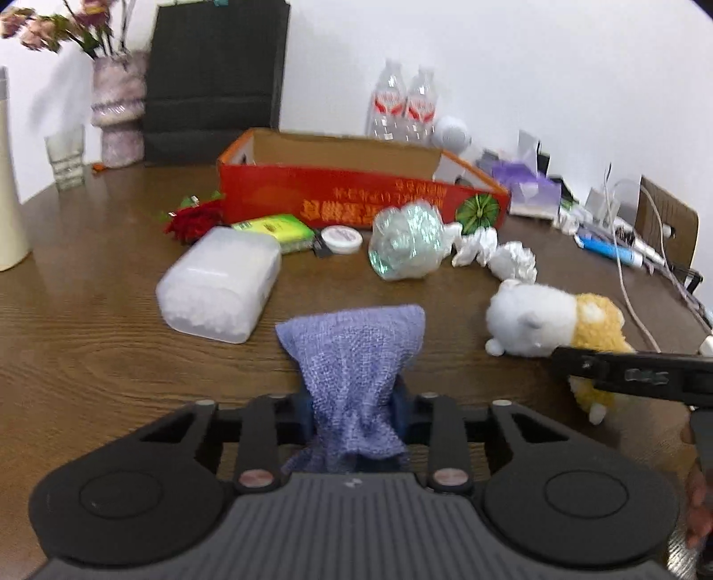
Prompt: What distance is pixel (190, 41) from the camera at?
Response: ~39.3 cm

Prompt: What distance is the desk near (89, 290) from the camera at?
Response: ~21.6 cm

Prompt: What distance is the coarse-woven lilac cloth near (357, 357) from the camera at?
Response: ~13.2 cm

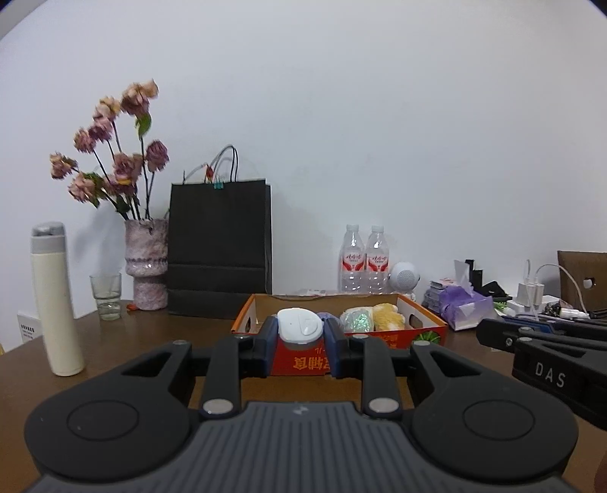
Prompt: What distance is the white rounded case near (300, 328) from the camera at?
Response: ~14.4 cm

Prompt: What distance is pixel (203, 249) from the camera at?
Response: ~64.4 cm

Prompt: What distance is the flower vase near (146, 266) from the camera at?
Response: ~64.0 cm

